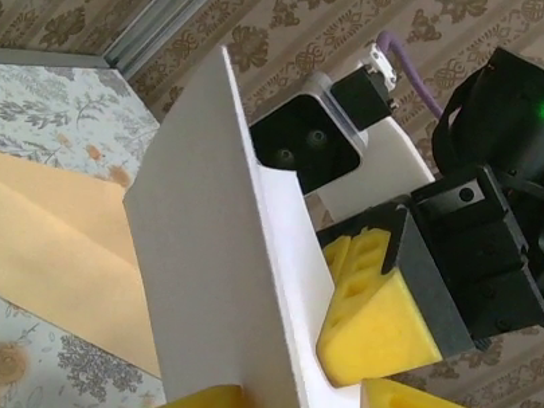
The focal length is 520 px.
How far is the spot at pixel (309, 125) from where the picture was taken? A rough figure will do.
22 cm
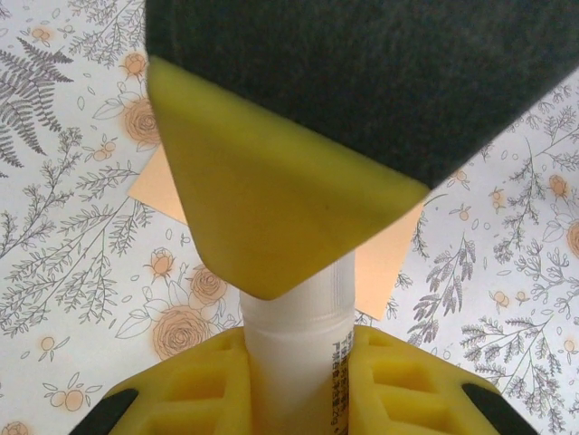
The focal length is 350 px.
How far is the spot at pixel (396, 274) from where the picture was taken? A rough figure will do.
28 cm
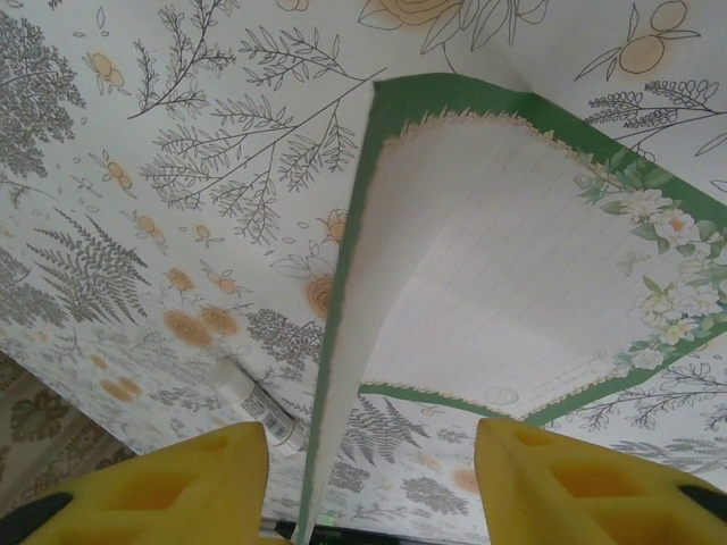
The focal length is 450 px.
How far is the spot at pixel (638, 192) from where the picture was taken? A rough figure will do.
16 cm
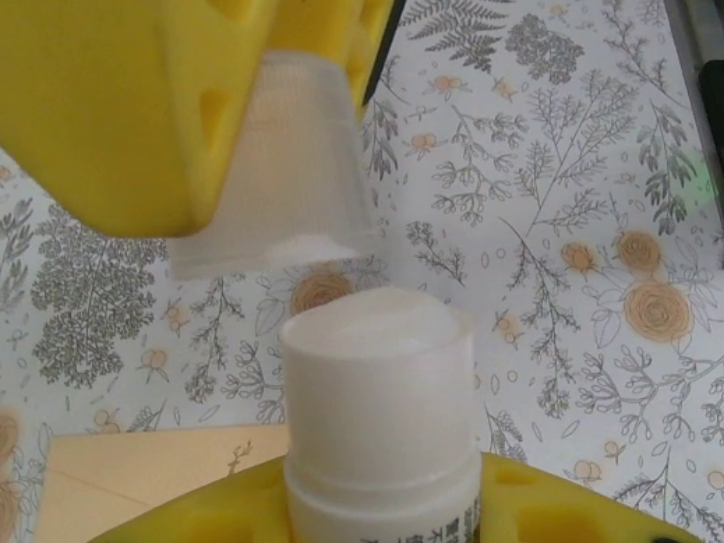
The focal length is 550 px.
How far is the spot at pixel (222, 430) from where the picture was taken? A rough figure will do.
30 cm
